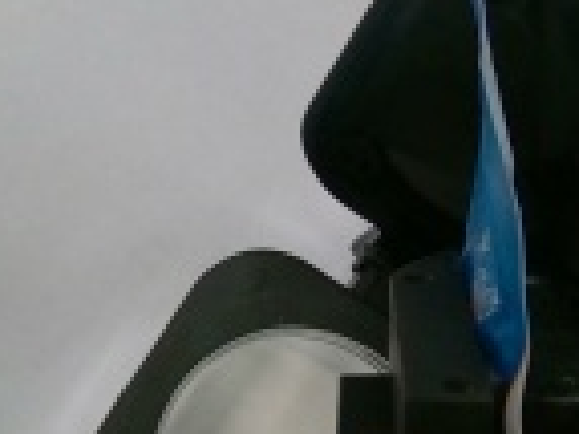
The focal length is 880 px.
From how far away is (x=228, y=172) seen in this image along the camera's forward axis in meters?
0.269

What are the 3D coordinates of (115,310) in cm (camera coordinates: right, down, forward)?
(-4.8, 2.7, 25.1)

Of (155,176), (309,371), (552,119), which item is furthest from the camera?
(155,176)

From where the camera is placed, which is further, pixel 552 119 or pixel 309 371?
pixel 309 371

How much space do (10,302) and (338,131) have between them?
12.6cm

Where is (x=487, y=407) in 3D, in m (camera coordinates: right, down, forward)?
(0.020, 0.019, 0.085)

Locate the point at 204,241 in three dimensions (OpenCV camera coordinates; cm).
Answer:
(-2.4, 0.8, 26.2)

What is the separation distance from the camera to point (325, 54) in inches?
11.30

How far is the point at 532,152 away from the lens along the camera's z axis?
142 millimetres

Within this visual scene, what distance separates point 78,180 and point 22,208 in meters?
0.017

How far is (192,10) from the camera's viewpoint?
281 millimetres

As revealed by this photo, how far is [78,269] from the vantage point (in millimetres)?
252

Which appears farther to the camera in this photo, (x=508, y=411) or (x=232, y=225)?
(x=232, y=225)

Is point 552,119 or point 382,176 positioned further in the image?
point 382,176

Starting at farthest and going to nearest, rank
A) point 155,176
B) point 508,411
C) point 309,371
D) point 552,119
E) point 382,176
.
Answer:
point 155,176, point 309,371, point 382,176, point 552,119, point 508,411

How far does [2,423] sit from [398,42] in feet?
0.513

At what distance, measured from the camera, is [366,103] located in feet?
0.502

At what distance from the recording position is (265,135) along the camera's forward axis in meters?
0.275

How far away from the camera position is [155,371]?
0.553 feet

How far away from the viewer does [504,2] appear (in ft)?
0.422

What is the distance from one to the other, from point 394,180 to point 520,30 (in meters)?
0.041

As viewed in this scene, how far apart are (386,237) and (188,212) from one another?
10.0cm

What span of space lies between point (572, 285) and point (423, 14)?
0.059 metres
